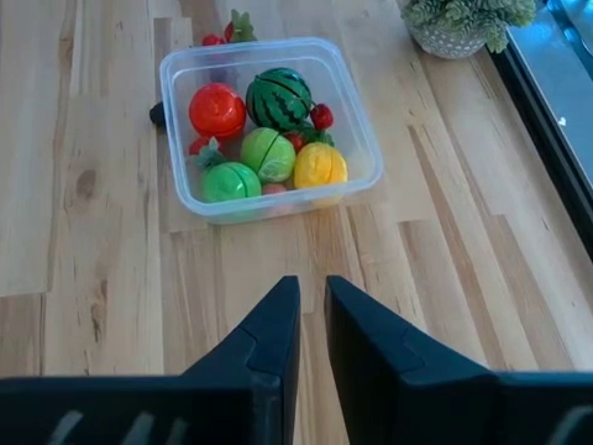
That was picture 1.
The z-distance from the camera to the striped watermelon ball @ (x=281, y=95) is 380 mm.
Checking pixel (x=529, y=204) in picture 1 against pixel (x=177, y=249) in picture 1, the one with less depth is pixel (x=177, y=249) in picture 1.
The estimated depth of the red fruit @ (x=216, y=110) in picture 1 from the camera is 399 mm.
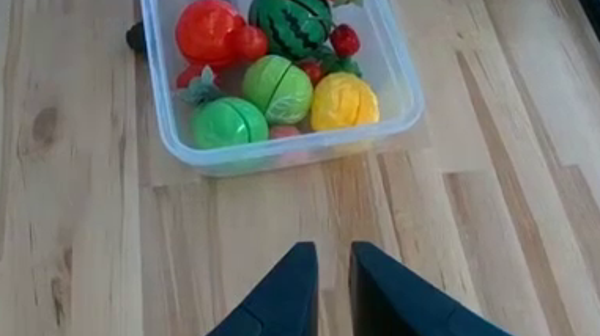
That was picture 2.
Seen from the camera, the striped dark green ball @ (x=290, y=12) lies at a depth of 383 mm.
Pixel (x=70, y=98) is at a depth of 405 mm.
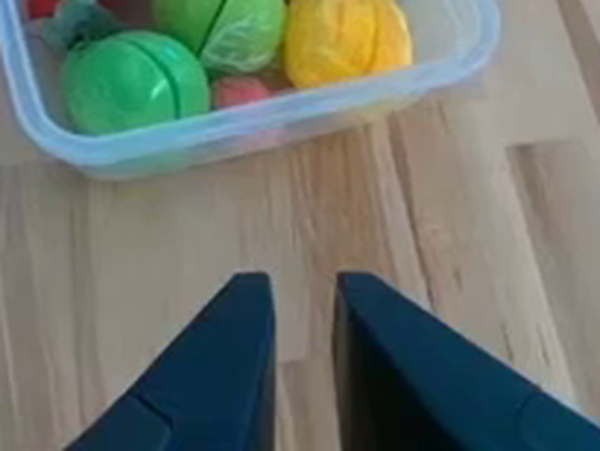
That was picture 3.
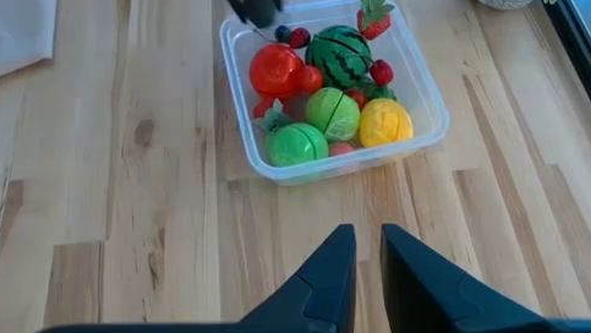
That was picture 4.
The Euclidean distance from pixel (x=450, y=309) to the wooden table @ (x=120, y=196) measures 371 mm.
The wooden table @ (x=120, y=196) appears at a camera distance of 381 mm.
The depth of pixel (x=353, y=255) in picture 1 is 390 mm.
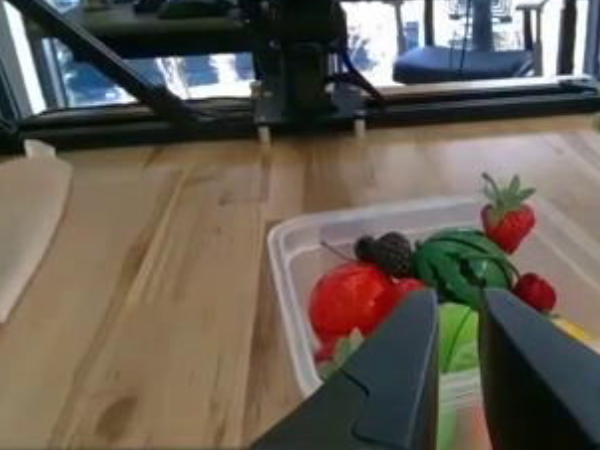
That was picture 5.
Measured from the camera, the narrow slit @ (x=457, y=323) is 326 mm away.
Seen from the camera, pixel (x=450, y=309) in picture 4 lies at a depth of 59 mm.
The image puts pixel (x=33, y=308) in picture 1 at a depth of 326 mm.
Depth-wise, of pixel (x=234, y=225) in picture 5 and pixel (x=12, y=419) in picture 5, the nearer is pixel (x=12, y=419) in picture 5.
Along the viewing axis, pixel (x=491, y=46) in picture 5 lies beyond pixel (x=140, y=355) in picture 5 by 2329 mm.
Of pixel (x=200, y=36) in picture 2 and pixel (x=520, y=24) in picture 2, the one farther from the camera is pixel (x=520, y=24) in picture 2.
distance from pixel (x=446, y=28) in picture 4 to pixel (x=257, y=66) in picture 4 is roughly 254 mm
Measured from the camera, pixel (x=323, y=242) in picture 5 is 410 mm away.
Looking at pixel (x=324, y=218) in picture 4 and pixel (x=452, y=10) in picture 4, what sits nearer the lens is pixel (x=324, y=218) in picture 4.
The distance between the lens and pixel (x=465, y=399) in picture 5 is 268 mm.
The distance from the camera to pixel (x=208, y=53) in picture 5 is 1159 mm.
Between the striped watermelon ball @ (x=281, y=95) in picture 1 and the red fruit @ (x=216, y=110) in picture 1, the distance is 69 mm.
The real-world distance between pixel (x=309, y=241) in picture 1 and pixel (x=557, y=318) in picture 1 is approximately 246 mm.
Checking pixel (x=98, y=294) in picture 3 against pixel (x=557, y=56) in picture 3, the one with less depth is pixel (x=98, y=294) in picture 3.
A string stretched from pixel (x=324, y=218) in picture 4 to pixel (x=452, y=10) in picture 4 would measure 334 mm.
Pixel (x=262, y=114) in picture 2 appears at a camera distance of 375 mm.
